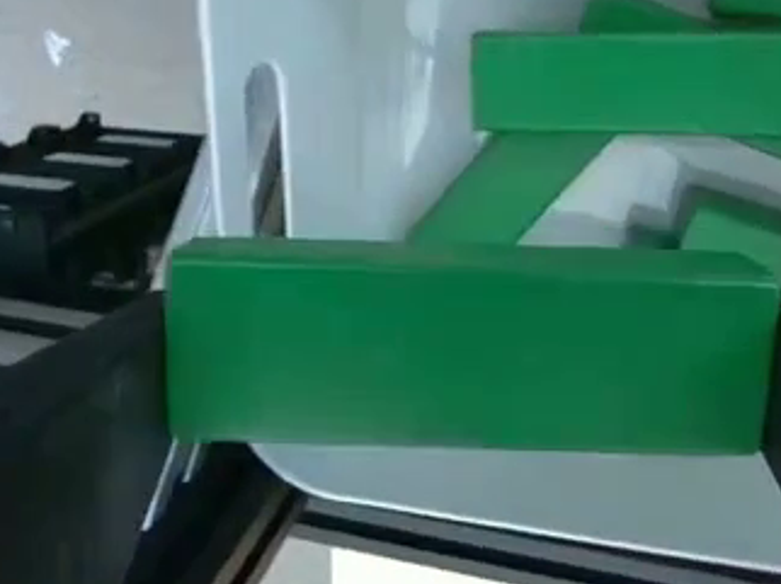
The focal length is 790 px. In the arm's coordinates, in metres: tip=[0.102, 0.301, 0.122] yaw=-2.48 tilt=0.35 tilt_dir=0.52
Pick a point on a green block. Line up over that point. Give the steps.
Green block: pixel (469, 347)
Where the gripper would land: (476, 329)
Gap right in the picture ≈ 0.003 m
Gap up in the picture ≈ 0.005 m (measured parallel to the ground, though from here the point appears below the landing spot)
Picture right, in the arm's axes = (cos(yaw), sin(yaw)) = (cos(-2.48), sin(-2.48)) = (-0.789, -0.614)
Picture up, in the arm's axes = (-sin(yaw), cos(yaw)) = (0.614, -0.789)
Move = gap right * picture right + gap up * picture up = 0.003 * (-0.789, -0.614) + 0.005 * (0.614, -0.789) = (0.001, -0.006) m
Goal = tip + move = (0.102, 0.301) + (0.001, -0.006) = (0.103, 0.295) m
Distance to move = sqrt(0.001^2 + (-0.006)^2) = 0.006 m
Lined up to begin with (within 0.02 m)? 0.006 < 0.02, so yes
